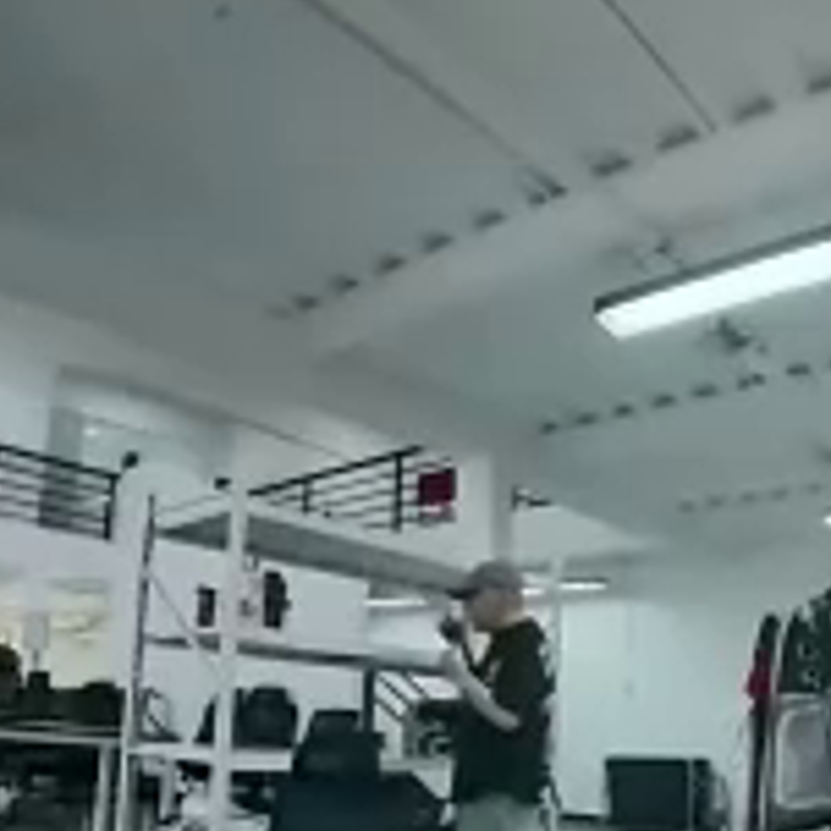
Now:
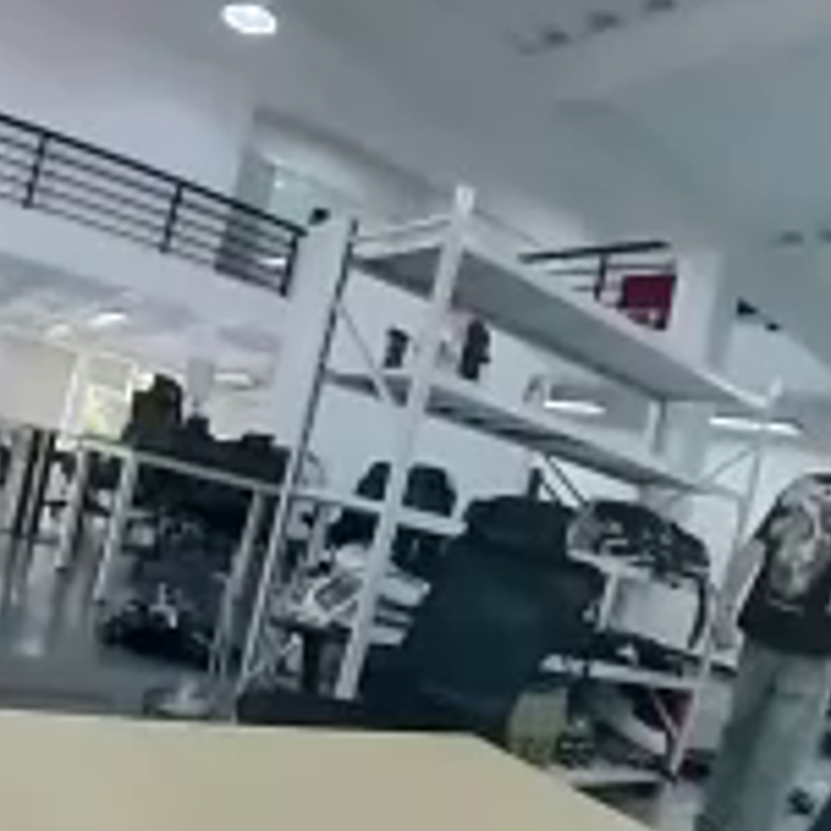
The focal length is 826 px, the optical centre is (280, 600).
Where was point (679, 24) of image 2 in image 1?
[410, 279]
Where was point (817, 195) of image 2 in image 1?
[560, 391]
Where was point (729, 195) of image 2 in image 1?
[485, 402]
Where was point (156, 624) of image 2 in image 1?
out of view
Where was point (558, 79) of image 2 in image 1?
[315, 337]
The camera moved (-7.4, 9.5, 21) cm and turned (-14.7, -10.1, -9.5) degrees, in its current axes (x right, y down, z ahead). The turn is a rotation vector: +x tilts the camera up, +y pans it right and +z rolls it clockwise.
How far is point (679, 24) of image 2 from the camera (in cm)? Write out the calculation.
In image 1: (410, 279)
Lens distortion: too large to triangulate
Depth ≈ 217.0 cm
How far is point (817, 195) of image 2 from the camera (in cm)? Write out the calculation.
In image 1: (560, 391)
Lens distortion: too large to triangulate
Depth ≈ 298.9 cm
